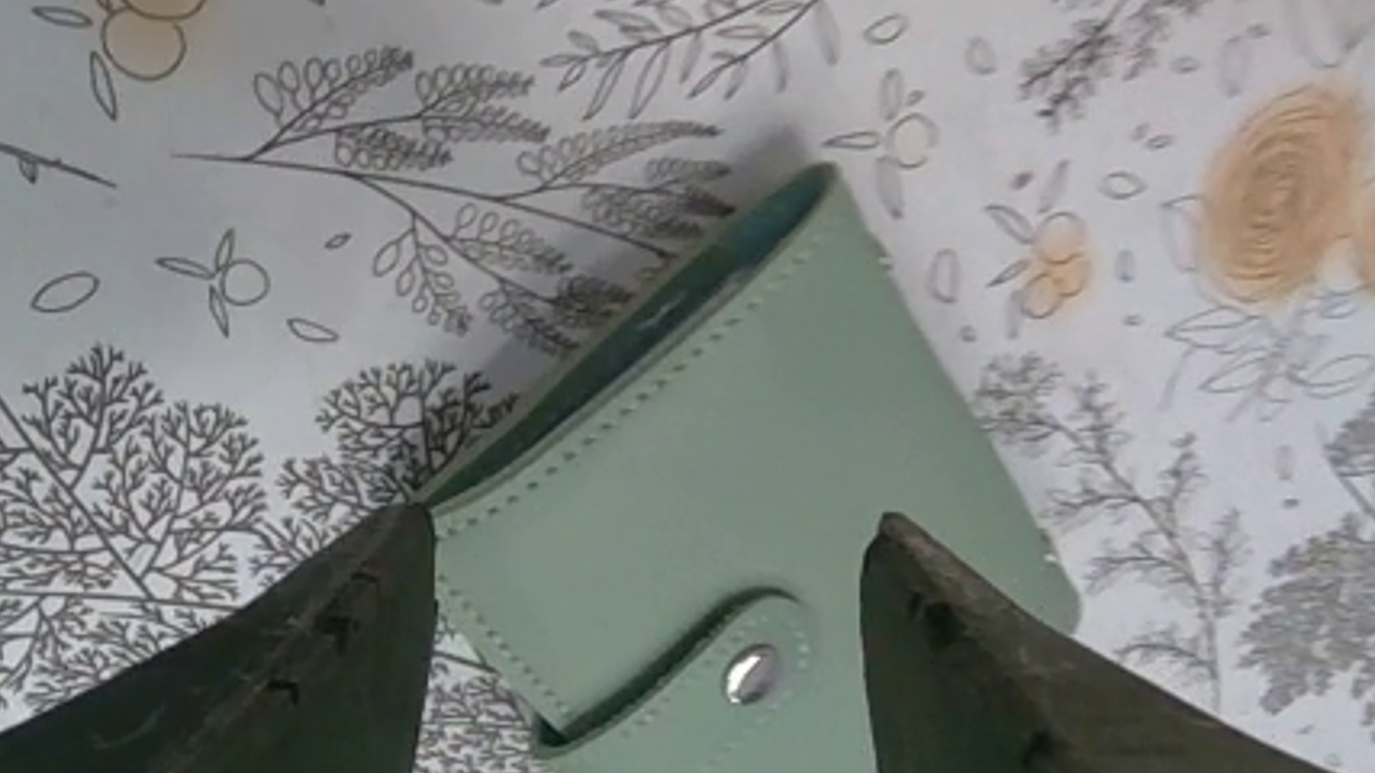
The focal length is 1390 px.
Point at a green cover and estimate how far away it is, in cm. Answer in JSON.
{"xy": [658, 513], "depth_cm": 18.5}
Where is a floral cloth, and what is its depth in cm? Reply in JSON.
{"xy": [59, 14], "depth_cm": 14.6}
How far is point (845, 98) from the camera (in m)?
0.20
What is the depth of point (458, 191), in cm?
17.4
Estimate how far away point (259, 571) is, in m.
0.18
